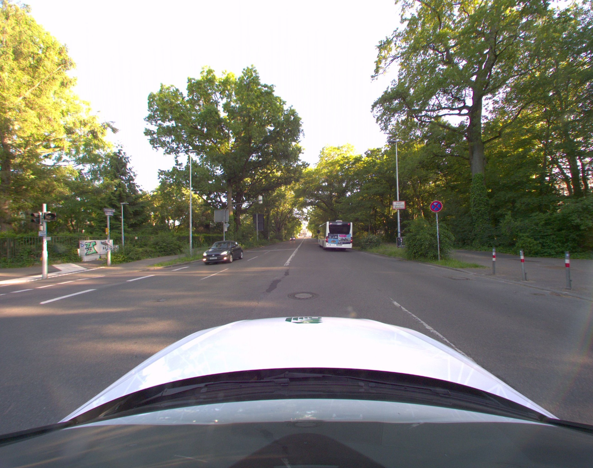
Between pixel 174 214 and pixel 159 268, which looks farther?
pixel 174 214

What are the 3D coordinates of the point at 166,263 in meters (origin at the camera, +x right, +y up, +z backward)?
(-9.06, -2.05, -15.03)

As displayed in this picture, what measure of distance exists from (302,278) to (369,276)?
2.44 metres

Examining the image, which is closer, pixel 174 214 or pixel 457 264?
pixel 457 264

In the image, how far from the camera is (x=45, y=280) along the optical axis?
33.0ft

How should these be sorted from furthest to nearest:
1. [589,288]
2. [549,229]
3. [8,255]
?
1. [8,255]
2. [549,229]
3. [589,288]

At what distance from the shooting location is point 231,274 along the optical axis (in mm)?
9498

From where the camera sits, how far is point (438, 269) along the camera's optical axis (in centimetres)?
975

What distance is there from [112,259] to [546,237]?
85.4 feet

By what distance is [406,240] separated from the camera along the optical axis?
14.3 metres

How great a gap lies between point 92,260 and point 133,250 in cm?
358

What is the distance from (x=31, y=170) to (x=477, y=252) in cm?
3107

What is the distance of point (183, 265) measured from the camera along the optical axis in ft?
48.5

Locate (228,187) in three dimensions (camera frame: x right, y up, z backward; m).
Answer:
(-8.54, 5.25, -26.20)

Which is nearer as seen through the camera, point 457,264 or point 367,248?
point 457,264

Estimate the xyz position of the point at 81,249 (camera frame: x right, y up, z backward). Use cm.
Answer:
(-1541, -119, -1561)

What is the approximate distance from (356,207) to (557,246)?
1758 centimetres

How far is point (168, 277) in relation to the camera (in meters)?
9.59

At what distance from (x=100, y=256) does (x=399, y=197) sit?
39.7m

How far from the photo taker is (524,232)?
14.0 m

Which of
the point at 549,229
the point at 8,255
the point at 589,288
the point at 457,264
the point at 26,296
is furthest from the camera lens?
the point at 8,255

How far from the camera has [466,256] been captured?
13.4 meters

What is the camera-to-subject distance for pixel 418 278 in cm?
766
